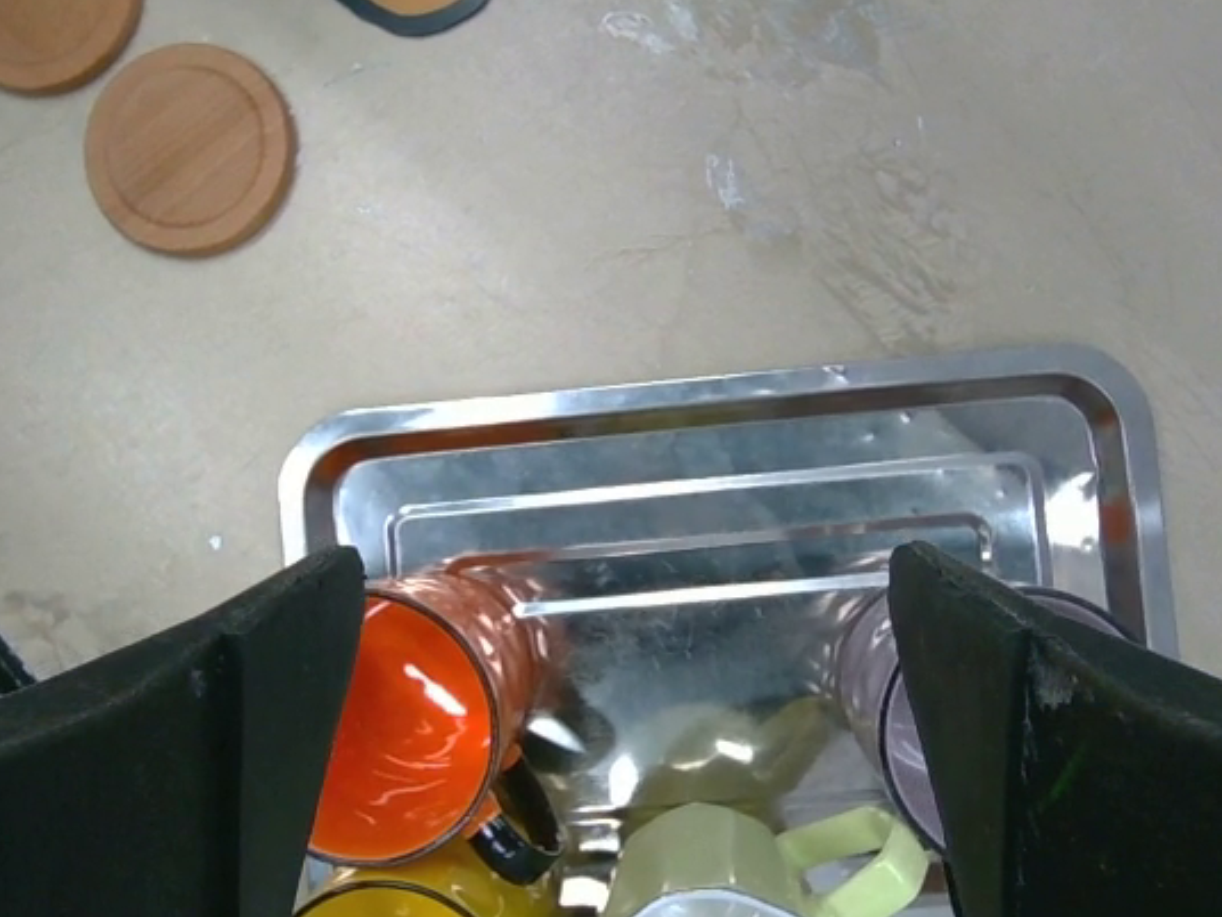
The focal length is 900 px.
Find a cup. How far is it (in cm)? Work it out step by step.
Location: (714, 913)
Edge pixels: (609, 901), (910, 901)
Apparent span = 910 - 609 = 301 px
True span ~ 8.9 cm
Depth = focal length * true span / apparent span = 900 * 8.9 / 301 = 26.6 cm
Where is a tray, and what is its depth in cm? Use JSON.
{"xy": [689, 518], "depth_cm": 36.6}
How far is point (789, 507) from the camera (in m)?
0.365
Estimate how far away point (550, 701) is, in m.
0.367
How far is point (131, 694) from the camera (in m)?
0.084
